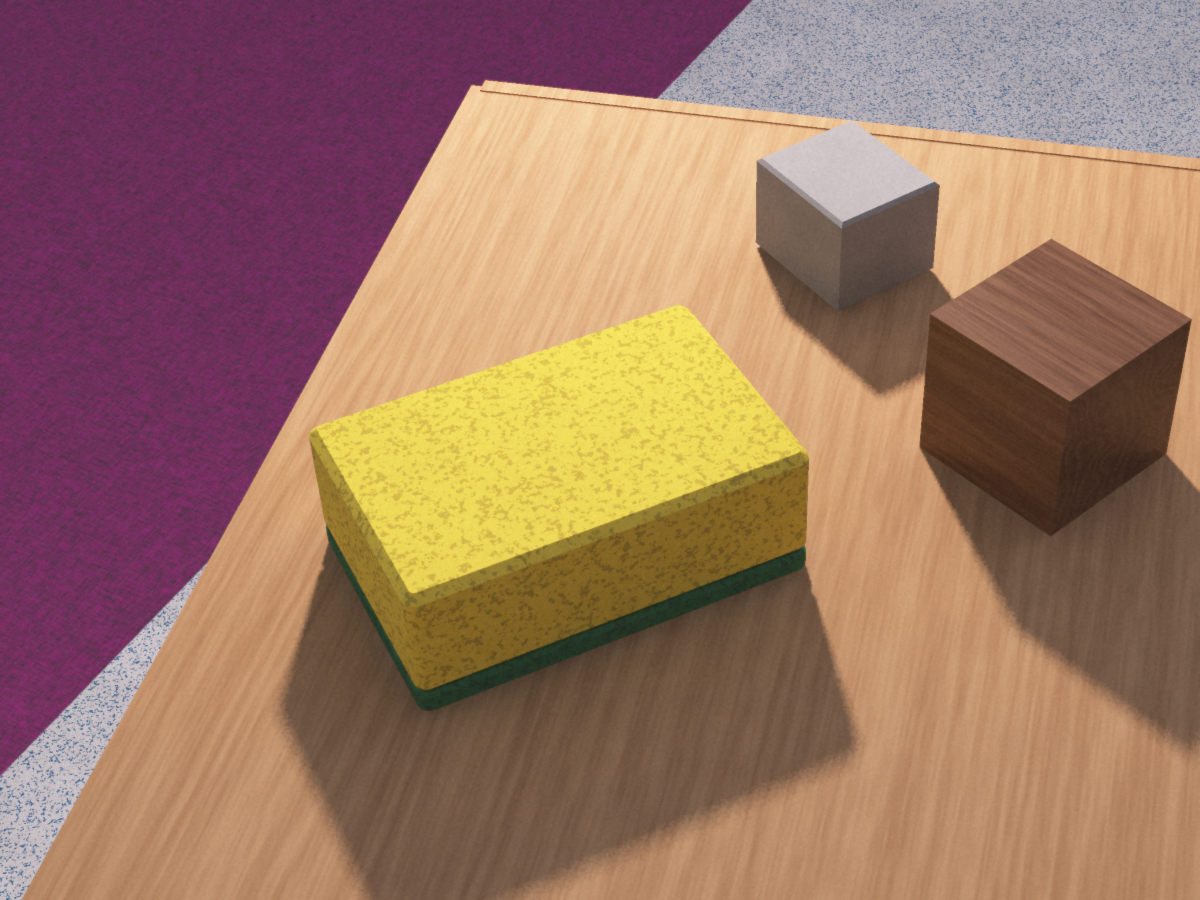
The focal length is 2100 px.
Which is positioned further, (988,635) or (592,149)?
(592,149)

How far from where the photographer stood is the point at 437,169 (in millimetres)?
601

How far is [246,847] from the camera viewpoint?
427mm

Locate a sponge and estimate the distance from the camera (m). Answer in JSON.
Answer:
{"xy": [560, 503], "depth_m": 0.446}

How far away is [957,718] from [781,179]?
16.3 centimetres

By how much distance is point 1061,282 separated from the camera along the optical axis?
0.485 m

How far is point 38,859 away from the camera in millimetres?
1058

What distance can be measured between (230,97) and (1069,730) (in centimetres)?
256.3

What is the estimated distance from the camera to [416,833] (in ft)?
1.404

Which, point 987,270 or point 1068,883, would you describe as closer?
point 1068,883

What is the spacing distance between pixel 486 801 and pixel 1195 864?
5.62 inches

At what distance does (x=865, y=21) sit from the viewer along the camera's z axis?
1.608 m

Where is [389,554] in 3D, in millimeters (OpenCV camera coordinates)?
(-44, 22, 437)

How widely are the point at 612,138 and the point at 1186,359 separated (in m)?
0.179

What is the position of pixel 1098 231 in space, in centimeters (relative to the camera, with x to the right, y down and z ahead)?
(13.5, -5.9, 56.6)

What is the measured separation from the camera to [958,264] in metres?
0.558

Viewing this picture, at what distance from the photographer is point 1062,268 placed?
1.602 feet
